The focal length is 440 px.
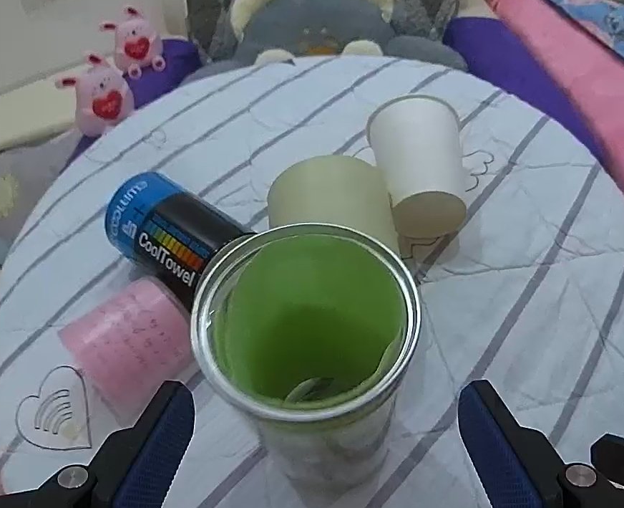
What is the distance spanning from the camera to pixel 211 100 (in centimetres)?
45.6

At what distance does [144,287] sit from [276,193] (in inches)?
3.70

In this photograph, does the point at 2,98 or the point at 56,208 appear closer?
the point at 56,208

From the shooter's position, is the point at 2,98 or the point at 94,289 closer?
the point at 94,289

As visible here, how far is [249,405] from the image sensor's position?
0.364ft

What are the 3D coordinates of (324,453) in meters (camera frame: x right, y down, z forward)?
(0.004, 0.068, 0.140)

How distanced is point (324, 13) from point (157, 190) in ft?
2.380

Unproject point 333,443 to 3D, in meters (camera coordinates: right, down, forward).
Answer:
(0.007, 0.060, 0.131)

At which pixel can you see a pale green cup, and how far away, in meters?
(333, 200), 0.239 meters

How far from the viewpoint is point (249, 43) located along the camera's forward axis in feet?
2.870

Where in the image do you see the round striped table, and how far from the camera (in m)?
(547, 344), 0.235 m

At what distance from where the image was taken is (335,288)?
0.161m

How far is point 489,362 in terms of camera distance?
23.6 centimetres

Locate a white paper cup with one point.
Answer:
(419, 165)

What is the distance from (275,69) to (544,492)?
501 mm

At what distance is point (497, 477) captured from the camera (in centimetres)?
8.3

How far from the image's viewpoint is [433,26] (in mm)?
918

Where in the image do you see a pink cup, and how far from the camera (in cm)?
[125,344], 21.7 cm

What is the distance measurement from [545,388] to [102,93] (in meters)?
0.747

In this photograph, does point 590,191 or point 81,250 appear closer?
point 590,191

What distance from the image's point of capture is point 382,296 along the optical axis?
0.145m
